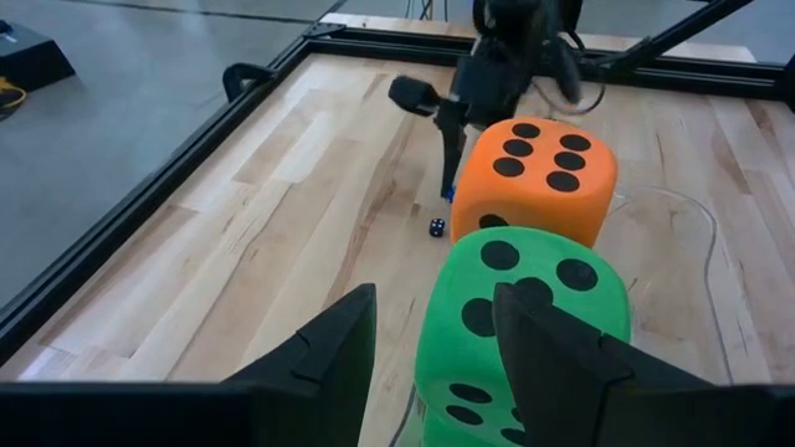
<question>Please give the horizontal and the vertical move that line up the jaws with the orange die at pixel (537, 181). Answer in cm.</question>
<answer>Before approaching the orange die at pixel (537, 181), the arm must first move 6.0 cm to the right and 0.6 cm up.</answer>
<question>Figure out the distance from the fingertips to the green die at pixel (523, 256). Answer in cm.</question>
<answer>The green die at pixel (523, 256) lies roughly 5.5 cm from the fingertips.</answer>
